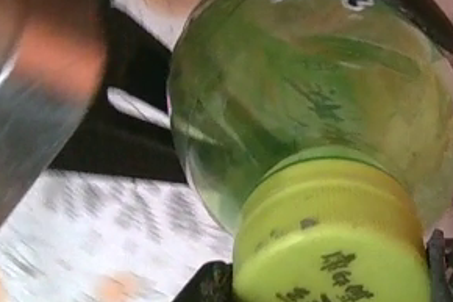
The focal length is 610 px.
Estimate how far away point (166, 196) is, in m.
0.29
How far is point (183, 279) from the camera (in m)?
0.28
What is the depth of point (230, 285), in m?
0.09
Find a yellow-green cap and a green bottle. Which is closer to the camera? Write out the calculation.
Yellow-green cap: at (330, 249), depth ≈ 8.3 cm
Green bottle: at (319, 118), depth ≈ 11.0 cm
Depths: 8.3 < 11.0
Answer: yellow-green cap
